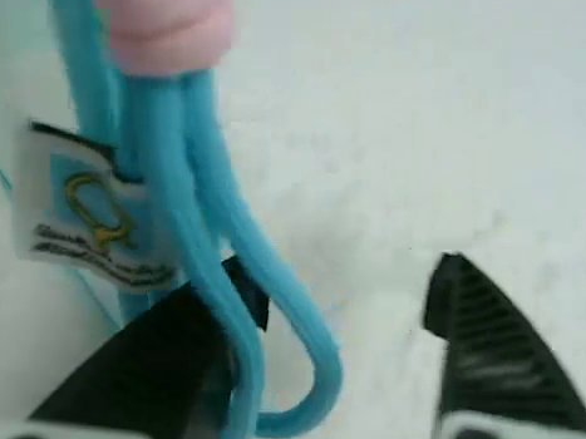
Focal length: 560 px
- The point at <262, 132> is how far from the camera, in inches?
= 9
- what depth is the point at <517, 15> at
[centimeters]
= 27
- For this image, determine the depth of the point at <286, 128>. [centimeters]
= 23
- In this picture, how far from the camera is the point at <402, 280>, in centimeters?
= 20
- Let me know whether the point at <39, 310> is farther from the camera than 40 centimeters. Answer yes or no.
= No.
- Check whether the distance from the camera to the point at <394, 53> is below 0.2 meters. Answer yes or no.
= No.
